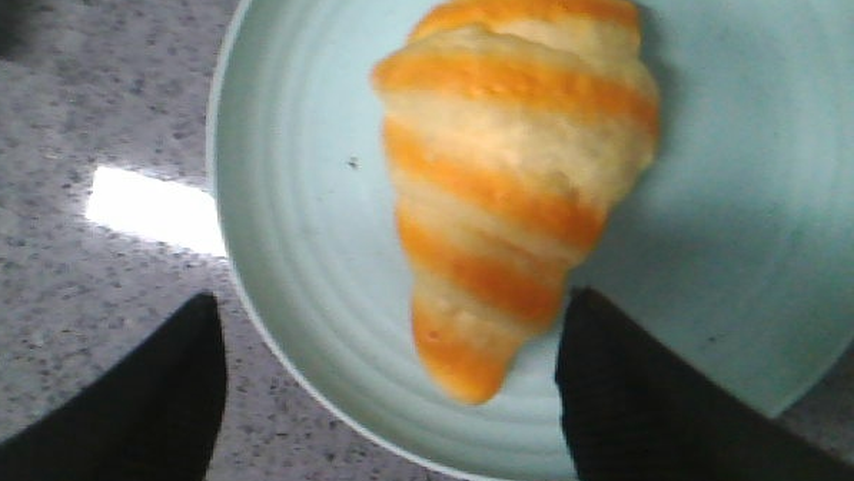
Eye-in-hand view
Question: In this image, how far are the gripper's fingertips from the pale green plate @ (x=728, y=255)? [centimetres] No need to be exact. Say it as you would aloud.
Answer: Fourteen centimetres

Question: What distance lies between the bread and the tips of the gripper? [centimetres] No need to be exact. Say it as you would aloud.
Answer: Nine centimetres

